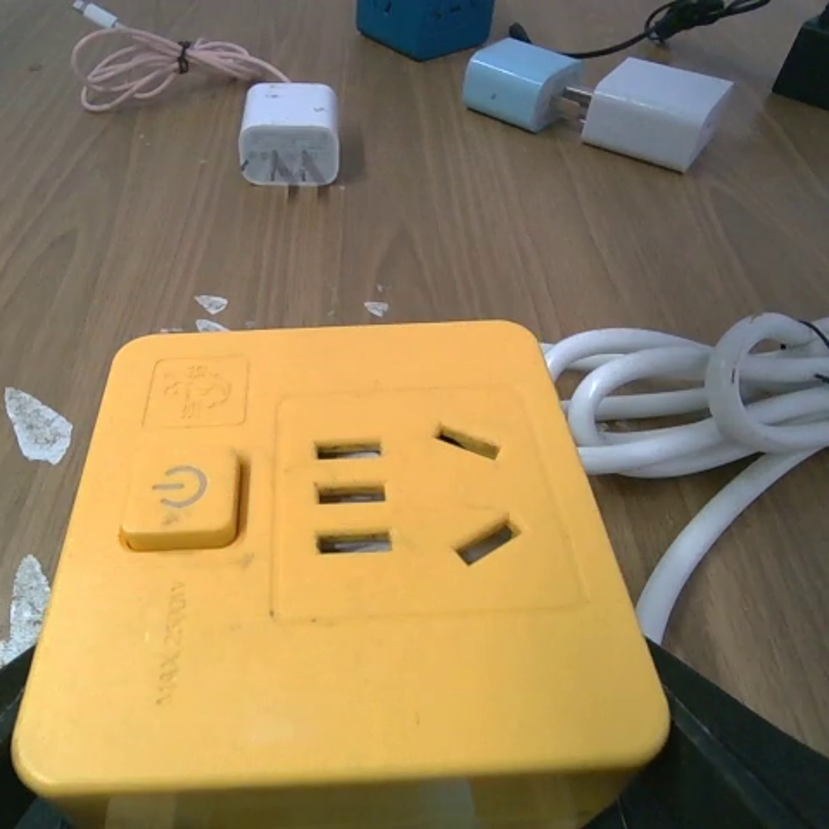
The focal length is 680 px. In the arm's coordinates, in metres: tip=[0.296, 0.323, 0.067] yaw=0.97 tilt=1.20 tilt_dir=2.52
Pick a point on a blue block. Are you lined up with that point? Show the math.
Blue block: pixel (427, 30)
Spot straight below the gripper: (342, 649)
Offset right in the picture ≈ 0.053 m
Offset up in the picture ≈ 0.378 m
Picture right, in the arm's axes = (cos(yaw), sin(yaw)) = (cos(0.97), sin(0.97)) = (0.565, 0.825)
Picture up, in the arm's axes = (-sin(yaw), cos(yaw)) = (-0.825, 0.565)
Move = offset right * picture right + offset up * picture up = 0.053 * (0.565, 0.825) + 0.378 * (-0.825, 0.565) = (-0.282, 0.257) m
New position = tip + move = (0.296, 0.323) + (-0.282, 0.257) = (0.014, 0.580) m
Length of the move = sqrt((-0.282)^2 + 0.257^2) = 0.382 m
Lined up (within 0.02 m)? 0.382 >= 0.02, so no
